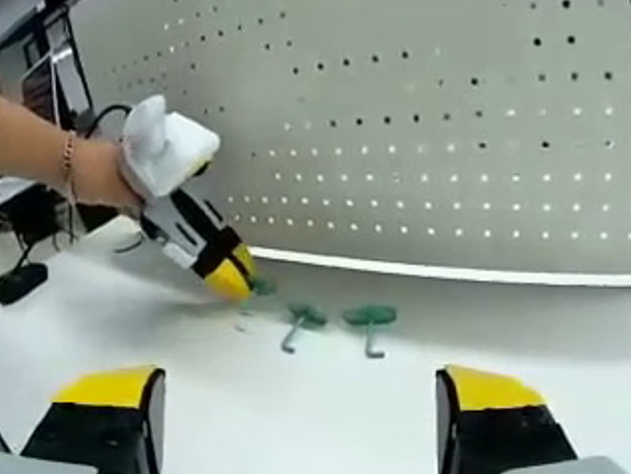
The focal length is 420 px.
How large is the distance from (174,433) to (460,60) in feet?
1.147

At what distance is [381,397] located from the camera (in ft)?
0.927

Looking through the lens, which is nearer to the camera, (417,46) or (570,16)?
(570,16)

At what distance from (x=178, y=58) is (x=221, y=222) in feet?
0.615

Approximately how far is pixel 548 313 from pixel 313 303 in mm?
213

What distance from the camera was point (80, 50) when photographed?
0.500 metres

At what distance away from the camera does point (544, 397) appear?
9.42 inches

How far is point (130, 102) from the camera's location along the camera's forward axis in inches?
19.31

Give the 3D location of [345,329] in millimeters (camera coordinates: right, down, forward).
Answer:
(26, 80, 358)

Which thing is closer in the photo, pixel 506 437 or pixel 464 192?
pixel 506 437

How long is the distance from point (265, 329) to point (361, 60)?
24.9 cm

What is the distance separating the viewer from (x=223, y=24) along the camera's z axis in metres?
0.361

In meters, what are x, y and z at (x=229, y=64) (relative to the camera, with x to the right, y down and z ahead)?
(-0.084, -0.168, 0.383)

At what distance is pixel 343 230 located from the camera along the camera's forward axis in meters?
0.419

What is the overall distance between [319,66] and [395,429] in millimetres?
290

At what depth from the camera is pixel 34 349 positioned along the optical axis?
395mm

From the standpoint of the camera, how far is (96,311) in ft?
1.480

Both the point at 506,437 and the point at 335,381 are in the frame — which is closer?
the point at 506,437

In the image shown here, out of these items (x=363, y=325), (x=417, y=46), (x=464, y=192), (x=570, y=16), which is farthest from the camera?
(x=363, y=325)

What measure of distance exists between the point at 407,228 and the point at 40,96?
2.942 feet

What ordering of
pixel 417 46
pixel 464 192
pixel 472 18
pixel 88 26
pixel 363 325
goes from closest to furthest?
pixel 472 18, pixel 417 46, pixel 464 192, pixel 363 325, pixel 88 26

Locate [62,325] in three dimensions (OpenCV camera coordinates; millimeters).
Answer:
(-298, 117, 433)

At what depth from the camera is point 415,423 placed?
0.255 meters
